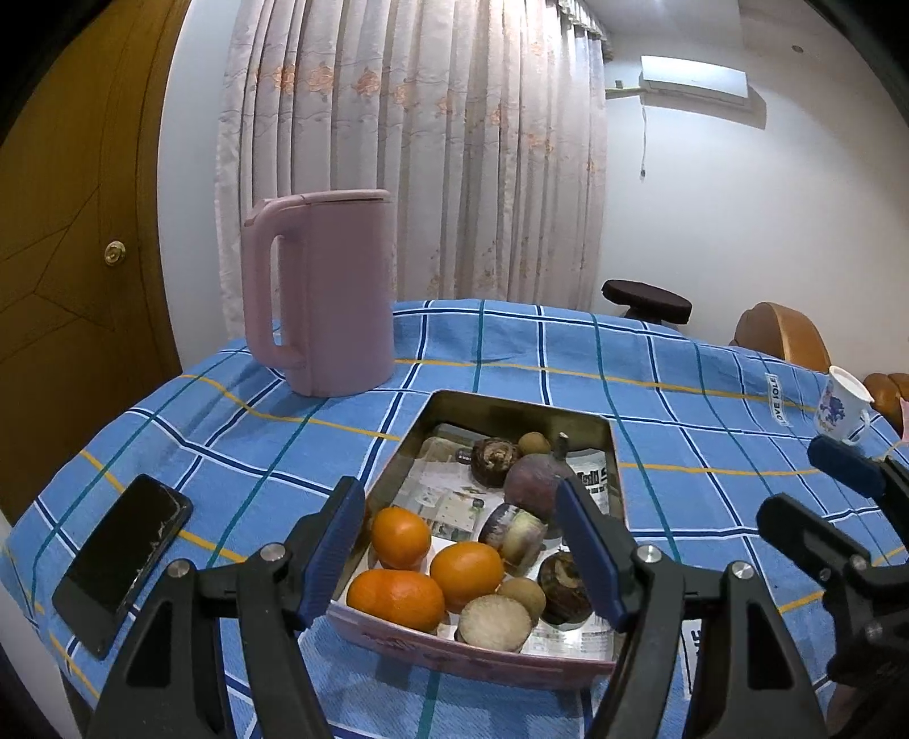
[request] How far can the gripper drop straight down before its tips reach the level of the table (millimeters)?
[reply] To bring its tips level with the table, the hand must descend 92mm.
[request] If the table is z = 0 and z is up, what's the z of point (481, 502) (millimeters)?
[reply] Point (481, 502) is 0mm above the table.
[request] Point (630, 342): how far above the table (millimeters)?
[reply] Measured up from the table, point (630, 342) is at 42mm.
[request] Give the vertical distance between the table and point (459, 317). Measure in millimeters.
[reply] Measured up from the table, point (459, 317) is at 42mm.
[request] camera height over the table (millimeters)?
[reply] The lens's height over the table is 187mm.
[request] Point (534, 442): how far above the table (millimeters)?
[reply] Point (534, 442) is 21mm above the table.
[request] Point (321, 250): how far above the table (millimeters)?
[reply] Relative to the table, the height of point (321, 250) is 149mm.
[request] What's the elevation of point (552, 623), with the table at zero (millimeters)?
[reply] Relative to the table, the height of point (552, 623) is 0mm.
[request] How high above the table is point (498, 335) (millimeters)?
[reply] Measured up from the table, point (498, 335) is at 30mm.
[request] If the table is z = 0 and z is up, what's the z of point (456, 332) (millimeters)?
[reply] Measured up from the table, point (456, 332) is at 27mm.
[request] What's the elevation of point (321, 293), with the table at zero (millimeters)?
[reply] Relative to the table, the height of point (321, 293) is 108mm.
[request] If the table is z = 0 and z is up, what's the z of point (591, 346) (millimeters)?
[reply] Point (591, 346) is 32mm above the table.
